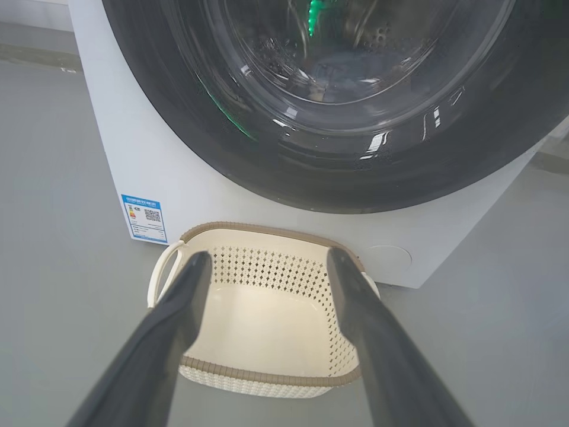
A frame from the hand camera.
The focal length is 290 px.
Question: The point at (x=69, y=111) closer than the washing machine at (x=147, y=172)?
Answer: No

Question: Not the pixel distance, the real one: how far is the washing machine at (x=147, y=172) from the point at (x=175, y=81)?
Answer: Roughly 17.2 centimeters

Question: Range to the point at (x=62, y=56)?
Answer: Roughly 87.5 centimeters

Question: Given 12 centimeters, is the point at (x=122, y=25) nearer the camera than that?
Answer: No

